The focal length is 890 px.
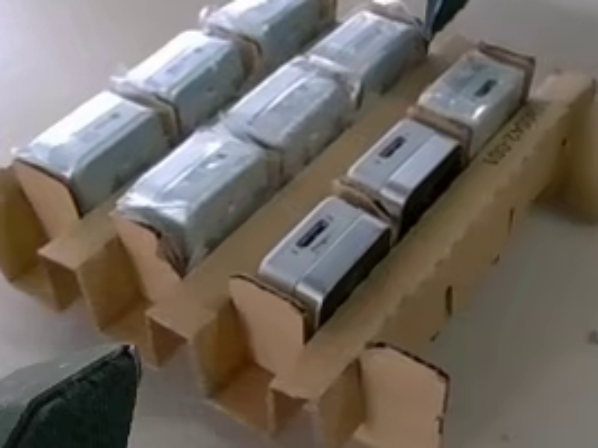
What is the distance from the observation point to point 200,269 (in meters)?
0.267

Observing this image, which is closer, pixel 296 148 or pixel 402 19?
pixel 296 148

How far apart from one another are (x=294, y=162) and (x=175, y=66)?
64 millimetres

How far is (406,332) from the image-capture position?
0.849 feet

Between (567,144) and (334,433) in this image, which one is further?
(567,144)

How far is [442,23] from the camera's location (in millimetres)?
352

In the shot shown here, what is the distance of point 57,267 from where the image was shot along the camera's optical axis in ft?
0.917

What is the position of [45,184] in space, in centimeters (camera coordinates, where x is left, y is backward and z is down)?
(7.9, -28.4, -1.2)

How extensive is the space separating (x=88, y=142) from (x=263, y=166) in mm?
57

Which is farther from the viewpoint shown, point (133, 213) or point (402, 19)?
point (402, 19)

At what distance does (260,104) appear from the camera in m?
0.305

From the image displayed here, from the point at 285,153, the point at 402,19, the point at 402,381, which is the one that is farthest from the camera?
the point at 402,19

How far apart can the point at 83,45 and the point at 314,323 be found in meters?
0.218

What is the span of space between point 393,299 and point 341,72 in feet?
0.330

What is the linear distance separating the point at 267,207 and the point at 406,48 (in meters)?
0.098

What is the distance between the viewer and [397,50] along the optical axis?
0.334 m

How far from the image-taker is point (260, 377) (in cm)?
27.1

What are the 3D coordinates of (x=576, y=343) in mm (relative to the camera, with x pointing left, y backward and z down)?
(-92, -284, 40)

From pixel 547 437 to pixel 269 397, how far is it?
0.276 feet

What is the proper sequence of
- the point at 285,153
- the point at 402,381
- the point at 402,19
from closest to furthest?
the point at 402,381
the point at 285,153
the point at 402,19

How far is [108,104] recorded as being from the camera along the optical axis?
0.306 meters

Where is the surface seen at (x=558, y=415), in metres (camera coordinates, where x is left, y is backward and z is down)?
(-0.080, -0.261, 0.059)

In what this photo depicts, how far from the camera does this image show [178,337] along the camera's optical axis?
10.54 inches
